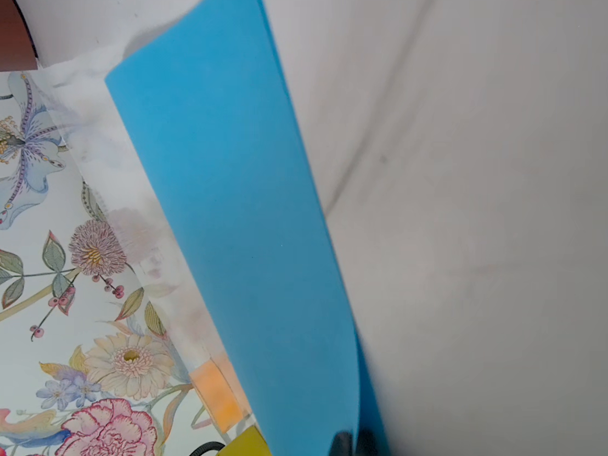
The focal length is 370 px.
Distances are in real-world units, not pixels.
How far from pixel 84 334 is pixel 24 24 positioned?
475 mm

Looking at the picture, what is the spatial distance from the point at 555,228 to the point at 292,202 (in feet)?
0.151

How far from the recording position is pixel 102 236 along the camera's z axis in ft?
2.155

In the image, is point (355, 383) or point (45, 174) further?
point (45, 174)

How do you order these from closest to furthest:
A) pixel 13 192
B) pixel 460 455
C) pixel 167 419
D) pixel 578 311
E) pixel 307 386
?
pixel 578 311 < pixel 460 455 < pixel 307 386 < pixel 13 192 < pixel 167 419

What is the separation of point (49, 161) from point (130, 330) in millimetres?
280

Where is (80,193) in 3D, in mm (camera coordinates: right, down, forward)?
(-352, -50, 645)

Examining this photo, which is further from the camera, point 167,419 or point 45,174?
point 167,419

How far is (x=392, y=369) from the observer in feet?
0.220

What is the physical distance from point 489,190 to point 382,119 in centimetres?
1.5

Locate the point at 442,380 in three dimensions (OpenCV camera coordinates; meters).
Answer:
(0.022, 0.023, 0.056)

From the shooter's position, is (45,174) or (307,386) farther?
(45,174)

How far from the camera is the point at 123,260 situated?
66.7cm

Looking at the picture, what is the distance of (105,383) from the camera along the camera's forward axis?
2.153 ft

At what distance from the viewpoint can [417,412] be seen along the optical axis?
66 mm

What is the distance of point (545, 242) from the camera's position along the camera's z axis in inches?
1.28

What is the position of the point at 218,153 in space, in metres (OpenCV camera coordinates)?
(-0.018, -0.015, 0.085)

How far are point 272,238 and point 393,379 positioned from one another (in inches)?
1.46

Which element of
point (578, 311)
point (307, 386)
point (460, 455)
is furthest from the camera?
point (307, 386)

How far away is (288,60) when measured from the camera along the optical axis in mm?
54

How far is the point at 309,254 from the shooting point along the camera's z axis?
73 millimetres

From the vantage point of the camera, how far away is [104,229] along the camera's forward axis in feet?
2.159
